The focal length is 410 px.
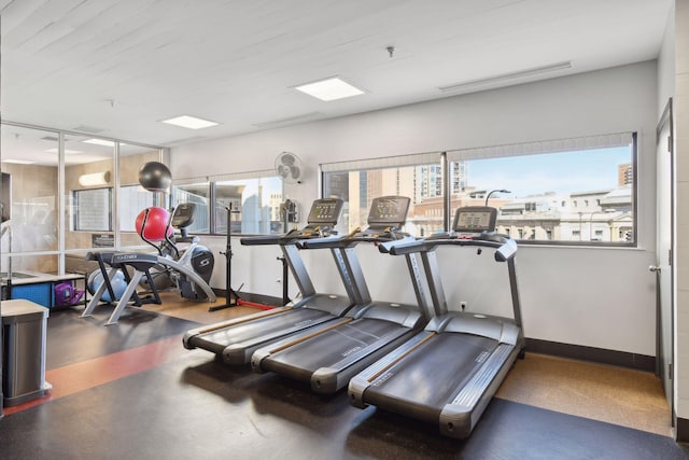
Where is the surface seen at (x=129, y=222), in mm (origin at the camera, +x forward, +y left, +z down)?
(7883, 4163, -146)

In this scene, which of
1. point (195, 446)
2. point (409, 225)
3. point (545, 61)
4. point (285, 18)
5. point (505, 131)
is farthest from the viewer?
point (409, 225)

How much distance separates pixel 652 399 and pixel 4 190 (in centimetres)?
603

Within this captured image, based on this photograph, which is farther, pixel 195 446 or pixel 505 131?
pixel 505 131

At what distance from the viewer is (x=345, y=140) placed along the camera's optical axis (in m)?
5.71

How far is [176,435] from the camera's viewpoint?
2658 mm

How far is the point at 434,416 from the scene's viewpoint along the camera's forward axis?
99.6 inches

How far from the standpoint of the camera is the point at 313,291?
18.1ft

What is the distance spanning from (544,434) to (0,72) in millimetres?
5552

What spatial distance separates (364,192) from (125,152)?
17.5 feet

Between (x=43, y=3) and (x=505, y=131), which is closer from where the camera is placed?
(x=43, y=3)

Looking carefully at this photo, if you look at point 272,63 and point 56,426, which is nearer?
point 56,426

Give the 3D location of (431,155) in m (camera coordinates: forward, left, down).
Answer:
(4.94, -1.05, -0.90)

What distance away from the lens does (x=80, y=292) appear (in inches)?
245

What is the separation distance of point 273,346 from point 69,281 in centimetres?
427

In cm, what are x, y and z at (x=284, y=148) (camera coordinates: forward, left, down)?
(638, 94, -128)

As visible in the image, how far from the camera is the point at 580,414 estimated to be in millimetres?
2951

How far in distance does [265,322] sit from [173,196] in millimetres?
4647

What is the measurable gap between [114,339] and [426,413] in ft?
12.6

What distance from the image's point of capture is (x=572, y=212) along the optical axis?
4.20m

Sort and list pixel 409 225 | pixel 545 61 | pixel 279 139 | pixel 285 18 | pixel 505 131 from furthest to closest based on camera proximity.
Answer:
pixel 279 139 > pixel 409 225 > pixel 505 131 > pixel 545 61 > pixel 285 18

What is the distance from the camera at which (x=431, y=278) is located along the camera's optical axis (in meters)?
4.30

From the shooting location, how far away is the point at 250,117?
19.0 ft
